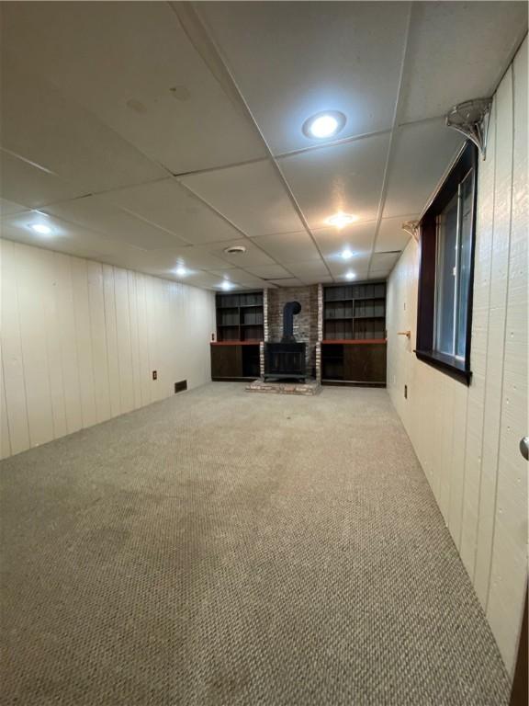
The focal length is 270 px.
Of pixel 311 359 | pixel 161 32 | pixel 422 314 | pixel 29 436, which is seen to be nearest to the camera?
pixel 161 32

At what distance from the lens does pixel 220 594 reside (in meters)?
1.21

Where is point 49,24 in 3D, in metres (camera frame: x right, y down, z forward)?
(-0.64, -0.97, 0.79)

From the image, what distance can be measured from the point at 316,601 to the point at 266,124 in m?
2.10

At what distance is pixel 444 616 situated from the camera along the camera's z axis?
3.59 ft

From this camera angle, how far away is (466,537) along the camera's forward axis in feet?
4.28

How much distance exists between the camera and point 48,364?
2.95 m

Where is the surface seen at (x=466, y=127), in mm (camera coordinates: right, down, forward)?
(894, -1000, 1192)

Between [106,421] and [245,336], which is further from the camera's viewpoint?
[245,336]

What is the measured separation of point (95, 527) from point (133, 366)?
9.22ft

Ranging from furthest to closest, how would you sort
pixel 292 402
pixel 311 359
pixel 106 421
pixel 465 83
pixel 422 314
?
pixel 311 359 → pixel 292 402 → pixel 106 421 → pixel 422 314 → pixel 465 83

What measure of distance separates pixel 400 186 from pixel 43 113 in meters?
1.91

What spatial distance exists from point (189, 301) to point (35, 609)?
16.1 ft

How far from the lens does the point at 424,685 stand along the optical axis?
34.9 inches

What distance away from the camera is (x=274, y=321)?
6203 mm

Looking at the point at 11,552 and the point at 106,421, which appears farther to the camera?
the point at 106,421

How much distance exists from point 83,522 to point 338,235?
10.1ft

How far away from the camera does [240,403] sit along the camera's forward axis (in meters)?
4.36

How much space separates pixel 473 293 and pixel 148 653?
6.54ft

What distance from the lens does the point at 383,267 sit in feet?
13.7

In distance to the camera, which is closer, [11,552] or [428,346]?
[11,552]

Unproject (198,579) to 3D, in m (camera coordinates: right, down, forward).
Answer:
(-0.31, 1.08, 1.28)

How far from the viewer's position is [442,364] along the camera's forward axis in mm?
1637
